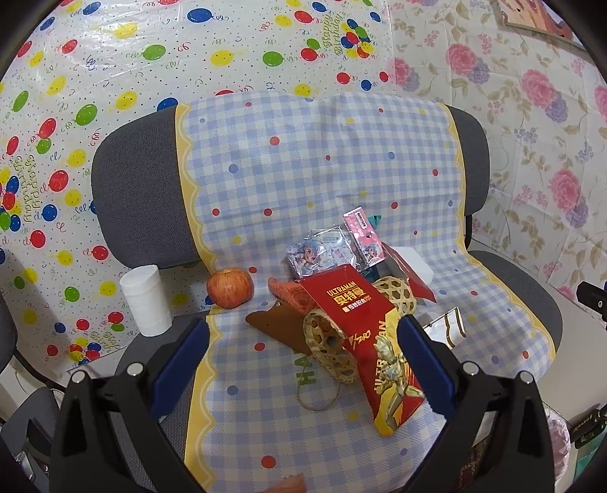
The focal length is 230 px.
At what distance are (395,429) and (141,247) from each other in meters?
0.443

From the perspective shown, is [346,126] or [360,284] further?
[346,126]

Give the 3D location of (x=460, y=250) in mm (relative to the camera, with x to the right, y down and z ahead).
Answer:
(384, -14, 478)

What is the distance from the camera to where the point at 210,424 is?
0.206 metres

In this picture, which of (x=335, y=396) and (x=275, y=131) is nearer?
(x=335, y=396)

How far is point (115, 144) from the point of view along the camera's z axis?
0.270 metres

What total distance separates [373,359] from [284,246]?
0.844 ft

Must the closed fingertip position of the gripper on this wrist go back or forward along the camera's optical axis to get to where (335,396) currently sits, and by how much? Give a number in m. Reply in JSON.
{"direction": "forward", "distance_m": 0.103}

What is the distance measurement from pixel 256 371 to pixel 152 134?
399mm

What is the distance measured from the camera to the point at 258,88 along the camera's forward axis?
0.424m

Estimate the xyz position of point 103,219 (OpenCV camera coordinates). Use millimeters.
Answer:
(-351, -64, 296)

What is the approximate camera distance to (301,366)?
0.276 metres

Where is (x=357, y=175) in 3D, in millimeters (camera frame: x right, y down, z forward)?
(99, -144, 395)

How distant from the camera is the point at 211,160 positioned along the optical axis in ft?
1.067

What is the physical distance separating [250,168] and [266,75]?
0.942 feet

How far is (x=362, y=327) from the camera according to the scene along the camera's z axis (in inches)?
8.38

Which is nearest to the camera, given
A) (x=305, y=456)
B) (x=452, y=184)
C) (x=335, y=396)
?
(x=305, y=456)

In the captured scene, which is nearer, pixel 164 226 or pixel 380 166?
pixel 164 226

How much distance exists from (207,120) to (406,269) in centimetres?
40.8

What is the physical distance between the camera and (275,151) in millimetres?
340

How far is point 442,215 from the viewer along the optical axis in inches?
18.01

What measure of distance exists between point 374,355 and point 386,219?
12.04 inches

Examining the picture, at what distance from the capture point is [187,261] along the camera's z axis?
0.375m

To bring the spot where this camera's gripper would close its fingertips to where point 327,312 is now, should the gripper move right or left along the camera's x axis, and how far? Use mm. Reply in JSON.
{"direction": "right", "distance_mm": 24}

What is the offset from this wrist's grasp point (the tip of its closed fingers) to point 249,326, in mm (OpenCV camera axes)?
(-84, 76, 218)

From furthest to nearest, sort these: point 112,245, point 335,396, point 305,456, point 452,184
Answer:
point 452,184, point 112,245, point 335,396, point 305,456

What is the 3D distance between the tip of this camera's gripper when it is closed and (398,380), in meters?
0.146
